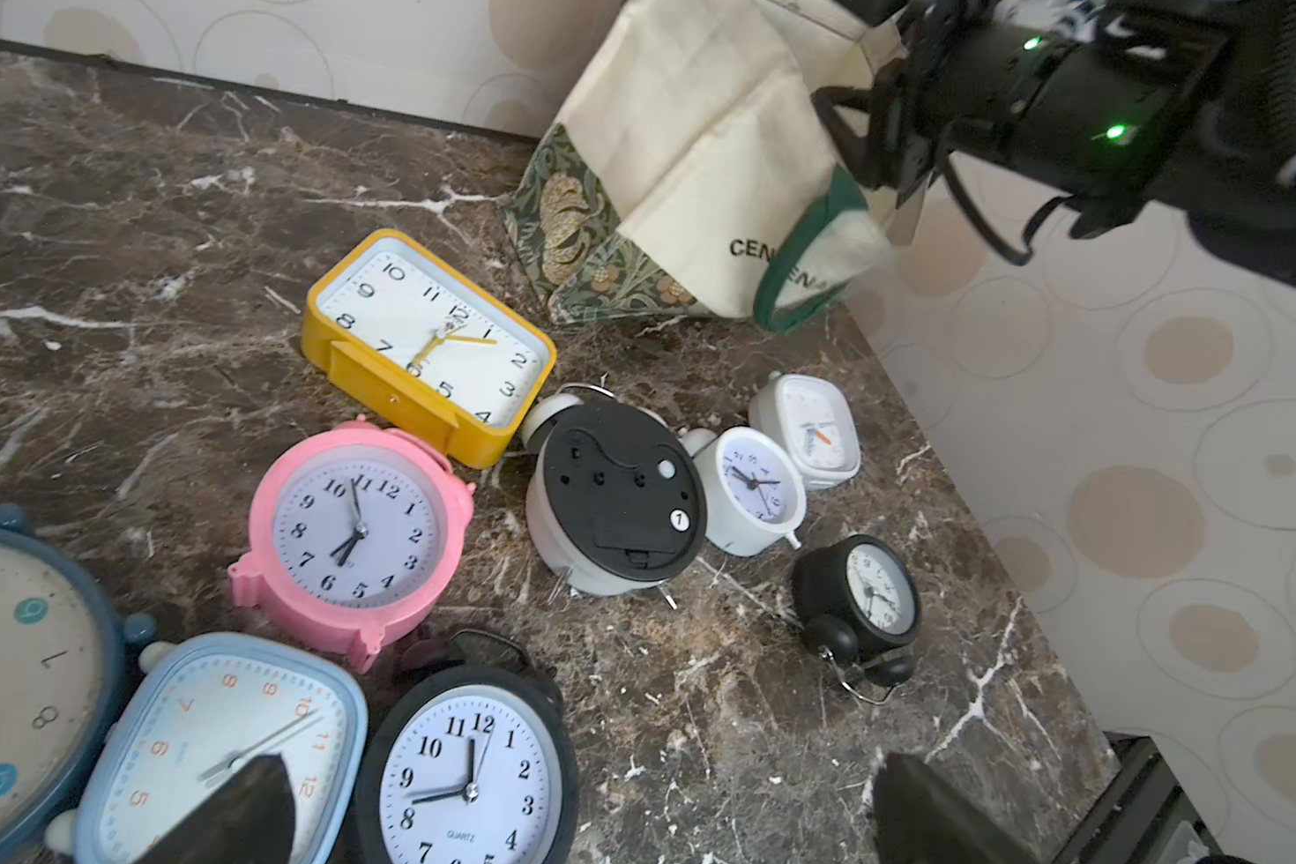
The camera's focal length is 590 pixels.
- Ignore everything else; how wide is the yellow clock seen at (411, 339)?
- Approximately 145 millimeters.
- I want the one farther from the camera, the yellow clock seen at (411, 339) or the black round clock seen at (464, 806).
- The yellow clock.
